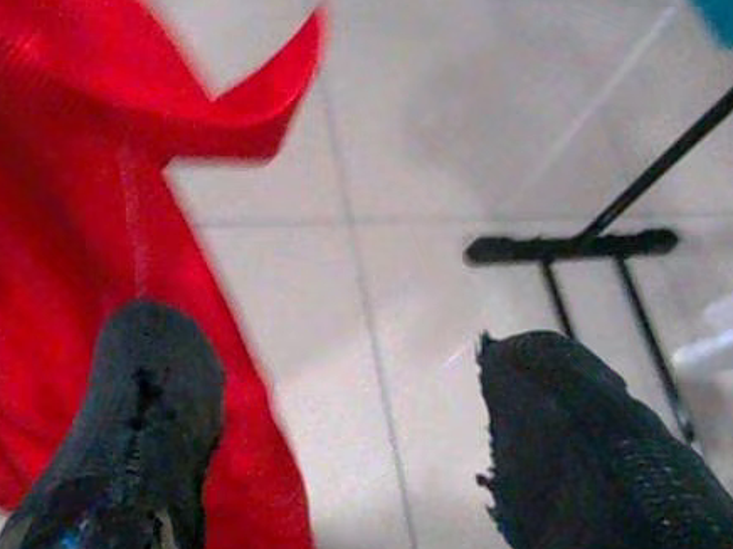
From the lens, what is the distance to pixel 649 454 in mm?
69

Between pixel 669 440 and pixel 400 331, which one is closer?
pixel 669 440

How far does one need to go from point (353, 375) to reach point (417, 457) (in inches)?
5.48

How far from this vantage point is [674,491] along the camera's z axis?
6.5 centimetres

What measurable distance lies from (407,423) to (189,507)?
0.88 meters

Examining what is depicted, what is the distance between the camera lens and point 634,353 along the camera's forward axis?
1.06 metres

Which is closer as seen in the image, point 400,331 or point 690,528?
point 690,528

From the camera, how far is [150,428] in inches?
2.68

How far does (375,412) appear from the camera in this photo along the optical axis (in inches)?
36.37

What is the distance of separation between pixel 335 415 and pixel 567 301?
415mm

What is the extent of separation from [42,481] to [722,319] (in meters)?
0.89

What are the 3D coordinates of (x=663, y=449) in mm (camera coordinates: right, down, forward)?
(30, 18, 71)

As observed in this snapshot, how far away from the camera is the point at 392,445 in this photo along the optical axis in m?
0.91

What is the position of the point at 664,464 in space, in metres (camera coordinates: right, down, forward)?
(0.029, 0.019, 0.068)

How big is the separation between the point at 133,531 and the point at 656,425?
0.06 m

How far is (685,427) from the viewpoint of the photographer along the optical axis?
1012 millimetres

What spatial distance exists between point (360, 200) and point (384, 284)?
0.483 ft

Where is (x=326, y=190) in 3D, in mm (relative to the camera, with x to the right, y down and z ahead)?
(-63, -130, 1062)

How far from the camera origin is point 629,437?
0.07 metres

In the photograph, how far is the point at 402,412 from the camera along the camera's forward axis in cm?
93.4
